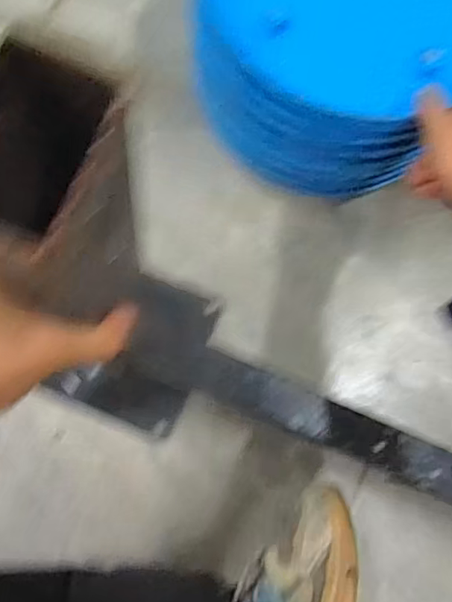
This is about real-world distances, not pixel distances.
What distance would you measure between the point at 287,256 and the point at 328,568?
1.029 ft

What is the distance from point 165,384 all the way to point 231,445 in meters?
0.093

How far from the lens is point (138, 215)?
1.839 feet

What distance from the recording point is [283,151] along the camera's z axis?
53.5cm

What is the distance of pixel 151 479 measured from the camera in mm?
521

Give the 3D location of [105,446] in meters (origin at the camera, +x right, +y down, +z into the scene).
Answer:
(-0.124, 0.150, 0.519)

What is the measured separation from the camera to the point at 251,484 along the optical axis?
1.735 ft

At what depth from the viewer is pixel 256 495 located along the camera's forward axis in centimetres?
52.7

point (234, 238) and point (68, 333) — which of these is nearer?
point (68, 333)

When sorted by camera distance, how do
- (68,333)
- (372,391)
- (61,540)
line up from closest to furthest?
1. (68,333)
2. (61,540)
3. (372,391)

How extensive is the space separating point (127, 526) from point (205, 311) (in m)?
0.235

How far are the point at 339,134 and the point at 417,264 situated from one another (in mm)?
188

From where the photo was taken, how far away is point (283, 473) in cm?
53.1

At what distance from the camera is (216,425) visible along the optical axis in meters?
0.536

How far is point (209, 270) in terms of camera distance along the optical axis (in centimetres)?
56.6

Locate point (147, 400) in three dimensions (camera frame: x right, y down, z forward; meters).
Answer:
(-0.082, 0.104, 0.531)

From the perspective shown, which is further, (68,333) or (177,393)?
(177,393)

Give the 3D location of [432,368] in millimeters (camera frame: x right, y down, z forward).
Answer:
(222, 75, 572)

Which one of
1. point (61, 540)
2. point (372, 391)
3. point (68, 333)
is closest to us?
point (68, 333)

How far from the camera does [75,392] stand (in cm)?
52.0

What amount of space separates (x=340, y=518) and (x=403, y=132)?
0.335m

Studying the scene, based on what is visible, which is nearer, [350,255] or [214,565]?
[214,565]

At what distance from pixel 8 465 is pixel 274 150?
1.360ft
